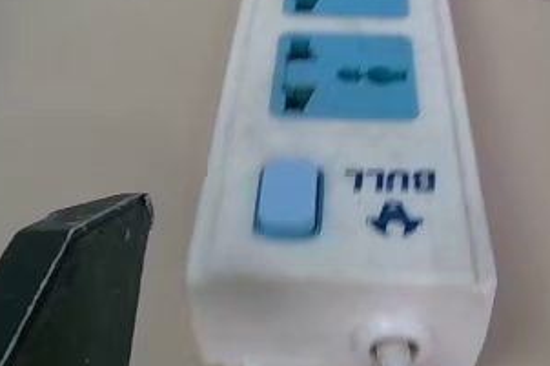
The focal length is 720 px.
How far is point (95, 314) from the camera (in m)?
0.079
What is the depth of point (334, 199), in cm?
15.0
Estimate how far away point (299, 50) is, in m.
0.193
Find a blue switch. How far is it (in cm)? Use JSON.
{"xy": [290, 183], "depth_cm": 15.0}
